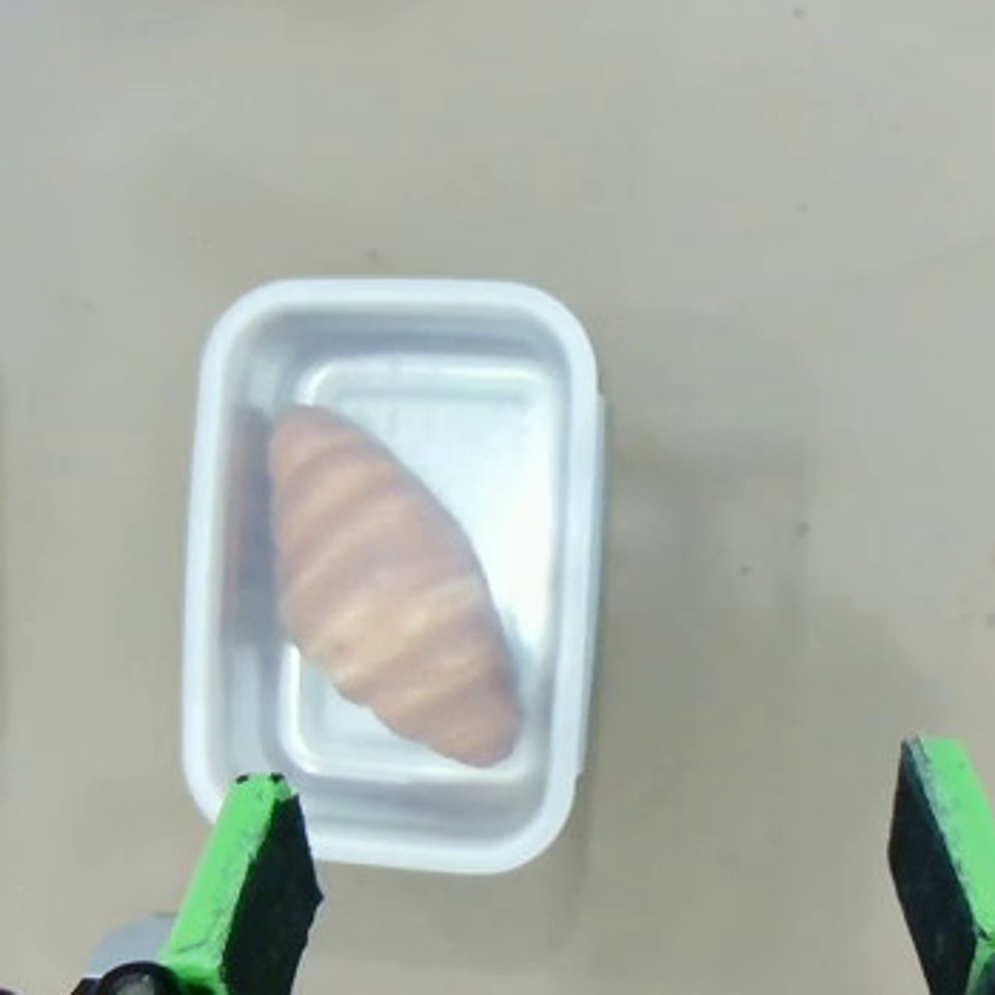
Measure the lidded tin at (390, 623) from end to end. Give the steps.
Actual size ≈ 20.8 cm
Endpoints: (377, 861), (409, 283)
Size in pixels = √((409 - 377)² + (861 - 283)²) = 579 px
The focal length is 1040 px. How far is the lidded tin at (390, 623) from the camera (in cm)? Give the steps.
Depth = focal length × actual size / size in pixels = 1040 × 20.8 / 579 = 37.4 cm
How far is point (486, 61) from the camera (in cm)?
38.5
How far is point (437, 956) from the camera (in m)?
0.390
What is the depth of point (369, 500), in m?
0.355
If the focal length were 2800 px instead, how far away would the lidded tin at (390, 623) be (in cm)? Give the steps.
Depth = focal length × actual size / size in pixels = 2800 × 20.8 / 579 = 100.6 cm
